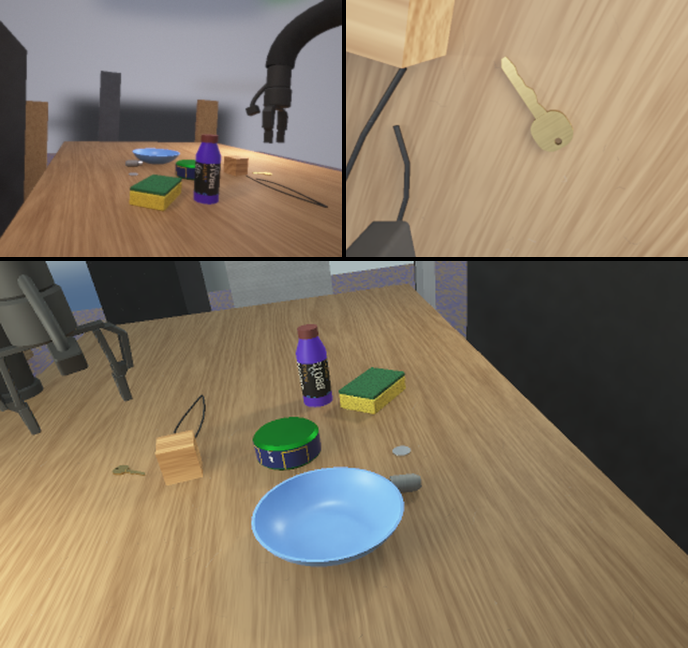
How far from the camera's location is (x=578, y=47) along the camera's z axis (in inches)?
6.27

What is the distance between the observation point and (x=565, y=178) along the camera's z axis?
180 millimetres

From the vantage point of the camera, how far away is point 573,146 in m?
0.174

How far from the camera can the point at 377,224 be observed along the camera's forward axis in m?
0.091

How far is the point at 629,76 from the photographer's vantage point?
15.9 centimetres

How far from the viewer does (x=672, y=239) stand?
0.182 metres

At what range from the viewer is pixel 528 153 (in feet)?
0.589

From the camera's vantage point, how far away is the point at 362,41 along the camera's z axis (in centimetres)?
12.7

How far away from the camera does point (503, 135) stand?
7.03 inches
